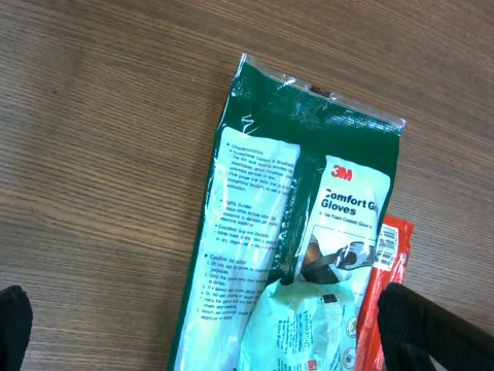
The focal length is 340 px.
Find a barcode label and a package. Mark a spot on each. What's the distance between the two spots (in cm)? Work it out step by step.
Barcode label: at (388, 236), depth ≈ 23.8 cm
Package: at (306, 144), depth ≈ 21.3 cm
Offset in the image plane ≈ 9.1 cm
Depth offset = 23.8 - 21.3 = 2.5 cm
Distance = sqrt(offset in the image plane^2 + depth offset^2) = sqrt(9.1^2 + 2.5^2) = 9.4 cm
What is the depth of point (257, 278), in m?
0.205
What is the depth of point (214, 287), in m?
0.195
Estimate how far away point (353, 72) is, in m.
0.237
